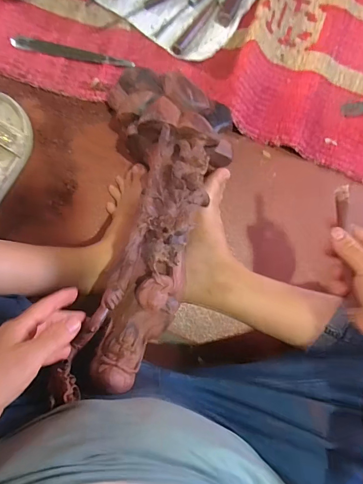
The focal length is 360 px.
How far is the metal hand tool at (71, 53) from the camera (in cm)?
57.4
